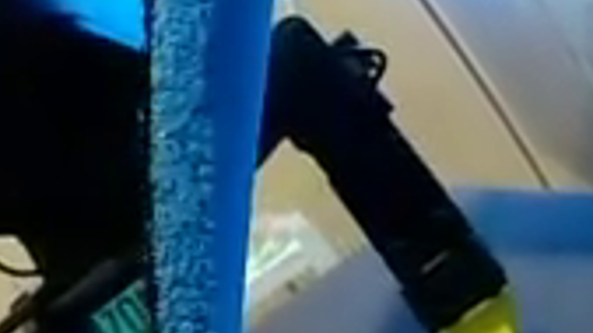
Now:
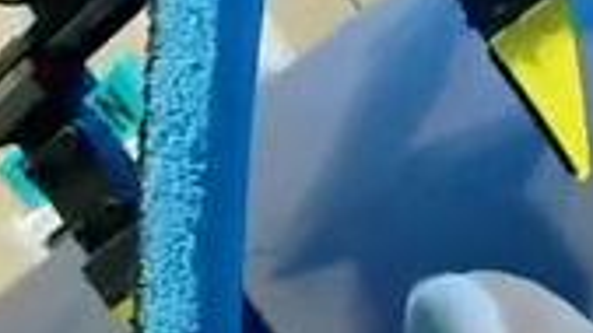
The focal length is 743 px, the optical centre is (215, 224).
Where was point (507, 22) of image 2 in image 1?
[450, 321]
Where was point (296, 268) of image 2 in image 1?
out of view
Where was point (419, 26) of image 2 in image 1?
hidden
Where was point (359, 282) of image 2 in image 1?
out of view
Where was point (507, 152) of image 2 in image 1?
out of view
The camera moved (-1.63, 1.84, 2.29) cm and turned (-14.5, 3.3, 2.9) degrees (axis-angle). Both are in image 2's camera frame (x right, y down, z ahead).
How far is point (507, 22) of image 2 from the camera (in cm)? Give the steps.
Same point in image 1: (450, 321)
Lens distortion: too large to triangulate
Depth ≈ 13.4 cm
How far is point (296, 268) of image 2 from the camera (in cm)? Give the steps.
Same point in image 1: out of view, so can't triangulate
Depth ≈ 44.3 cm
